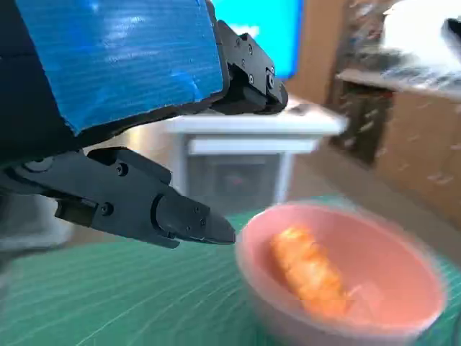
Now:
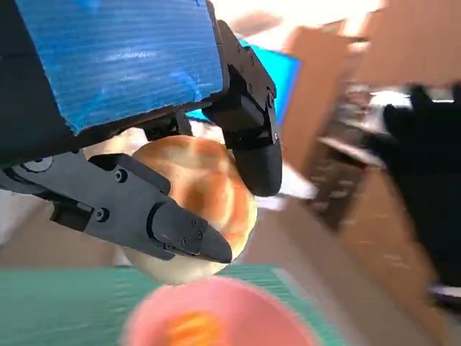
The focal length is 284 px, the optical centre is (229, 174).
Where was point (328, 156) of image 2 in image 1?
[346, 92]
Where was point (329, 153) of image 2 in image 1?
[347, 89]
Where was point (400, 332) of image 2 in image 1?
[455, 244]
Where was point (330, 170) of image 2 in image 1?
[351, 105]
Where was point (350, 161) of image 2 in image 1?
[371, 90]
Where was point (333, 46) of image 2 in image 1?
out of view
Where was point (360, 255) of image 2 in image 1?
[400, 182]
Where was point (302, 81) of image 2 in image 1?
[305, 19]
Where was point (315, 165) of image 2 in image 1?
[335, 104]
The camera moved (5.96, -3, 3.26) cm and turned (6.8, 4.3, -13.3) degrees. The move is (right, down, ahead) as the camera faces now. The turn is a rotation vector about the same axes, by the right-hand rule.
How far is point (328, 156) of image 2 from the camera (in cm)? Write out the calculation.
In image 1: (346, 92)
Lens distortion: small
Without the rotation = (346, 92) rotated by (-6.8, -4.3, 13.3) degrees = (331, 154)
Shift in x = 331 − 328 = 3 px, too small to triangulate
Depth by eye ≈ 295.9 cm
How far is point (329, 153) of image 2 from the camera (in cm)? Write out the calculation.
In image 1: (347, 89)
Lens distortion: small
Without the rotation = (347, 89) rotated by (-6.8, -4.3, 13.3) degrees = (332, 151)
Shift in x = 332 − 329 = 3 px, too small to triangulate
Depth by eye ≈ 295.6 cm
